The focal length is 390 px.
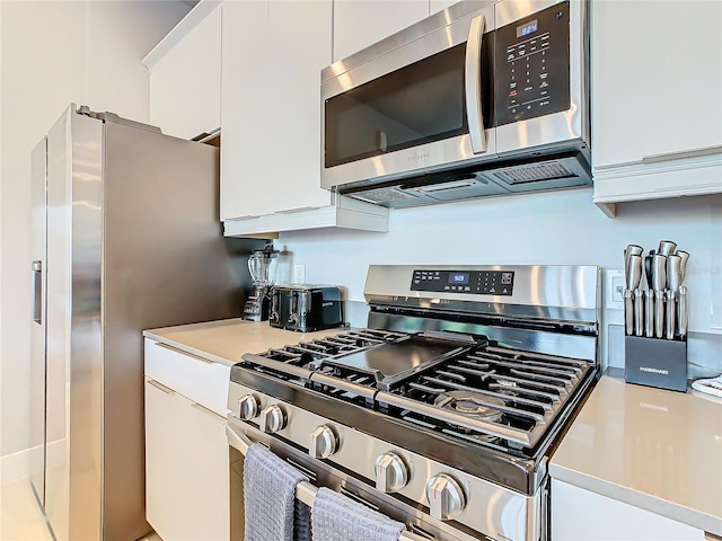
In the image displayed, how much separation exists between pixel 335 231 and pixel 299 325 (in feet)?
1.56

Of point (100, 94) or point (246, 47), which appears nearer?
point (246, 47)

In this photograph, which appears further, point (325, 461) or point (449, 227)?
point (449, 227)

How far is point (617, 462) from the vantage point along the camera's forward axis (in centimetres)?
60

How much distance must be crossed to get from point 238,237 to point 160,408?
34.7 inches

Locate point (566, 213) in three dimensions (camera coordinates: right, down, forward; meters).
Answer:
(0.64, -0.18, 1.20)

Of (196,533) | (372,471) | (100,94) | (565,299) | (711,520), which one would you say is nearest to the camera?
(711,520)

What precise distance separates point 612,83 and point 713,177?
0.28 m

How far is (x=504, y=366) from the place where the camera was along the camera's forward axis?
39.5 inches

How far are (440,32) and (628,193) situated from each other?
645mm

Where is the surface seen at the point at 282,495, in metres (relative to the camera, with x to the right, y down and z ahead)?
(-0.17, 0.50, 0.86)

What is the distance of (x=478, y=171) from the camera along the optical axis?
109 cm

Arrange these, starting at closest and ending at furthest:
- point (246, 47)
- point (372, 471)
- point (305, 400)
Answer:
1. point (372, 471)
2. point (305, 400)
3. point (246, 47)

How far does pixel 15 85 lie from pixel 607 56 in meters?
2.98

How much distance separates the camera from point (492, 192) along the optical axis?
1.30 metres

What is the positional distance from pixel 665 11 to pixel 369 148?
2.48 ft

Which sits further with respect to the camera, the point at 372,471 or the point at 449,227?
the point at 449,227

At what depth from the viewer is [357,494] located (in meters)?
0.79

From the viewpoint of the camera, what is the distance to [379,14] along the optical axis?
124 centimetres

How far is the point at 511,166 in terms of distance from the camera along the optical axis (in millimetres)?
1031

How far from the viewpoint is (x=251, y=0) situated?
5.64ft

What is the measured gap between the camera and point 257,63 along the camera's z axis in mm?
1677

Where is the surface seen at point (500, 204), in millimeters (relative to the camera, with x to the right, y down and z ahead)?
(478, -227, 1330)
